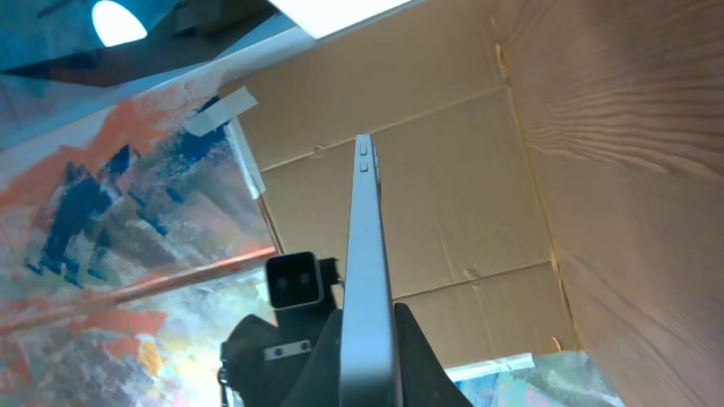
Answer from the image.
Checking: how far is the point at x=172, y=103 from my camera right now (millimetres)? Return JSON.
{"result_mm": 856}
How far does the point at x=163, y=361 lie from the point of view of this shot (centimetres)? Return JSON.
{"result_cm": 100.9}
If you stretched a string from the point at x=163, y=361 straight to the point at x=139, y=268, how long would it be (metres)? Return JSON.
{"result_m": 0.273}
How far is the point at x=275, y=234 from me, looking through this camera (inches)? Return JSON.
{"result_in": 34.4}
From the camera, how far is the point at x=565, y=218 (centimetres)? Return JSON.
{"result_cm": 62.4}
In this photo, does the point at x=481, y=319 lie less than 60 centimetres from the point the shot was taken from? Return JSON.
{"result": false}
